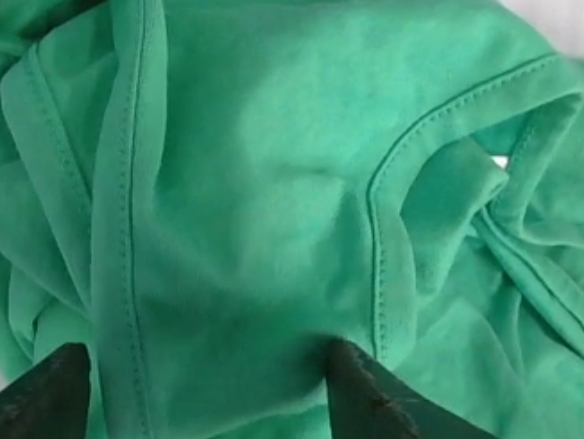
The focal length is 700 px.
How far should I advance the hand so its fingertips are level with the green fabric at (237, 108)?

0.034 metres

